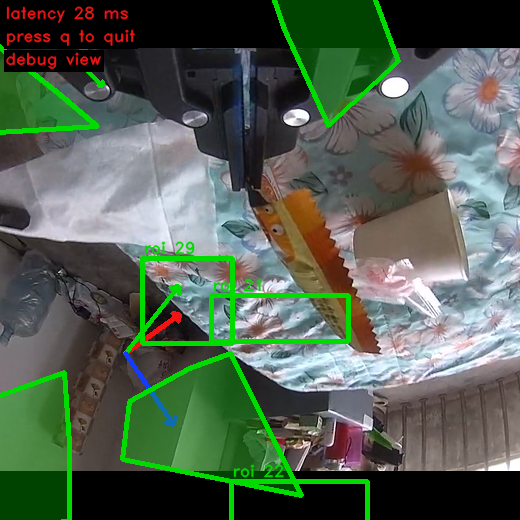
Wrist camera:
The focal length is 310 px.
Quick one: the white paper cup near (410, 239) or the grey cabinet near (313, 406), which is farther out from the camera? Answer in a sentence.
The grey cabinet, it's more distant.
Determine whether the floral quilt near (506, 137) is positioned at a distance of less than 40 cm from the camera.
yes
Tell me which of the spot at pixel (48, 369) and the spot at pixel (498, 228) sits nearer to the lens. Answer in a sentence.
The spot at pixel (498, 228) sits closer.
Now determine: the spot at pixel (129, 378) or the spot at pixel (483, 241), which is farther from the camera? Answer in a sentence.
The spot at pixel (129, 378) lies farther out.
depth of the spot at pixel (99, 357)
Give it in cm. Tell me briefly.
About 139.4 cm from the camera.
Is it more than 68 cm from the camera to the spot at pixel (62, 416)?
yes
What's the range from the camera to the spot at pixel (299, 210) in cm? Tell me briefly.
About 12.0 cm from the camera.
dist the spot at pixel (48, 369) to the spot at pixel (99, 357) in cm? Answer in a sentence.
The distance is about 32.2 cm.
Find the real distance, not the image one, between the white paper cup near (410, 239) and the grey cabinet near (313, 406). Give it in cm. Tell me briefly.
94.8 cm
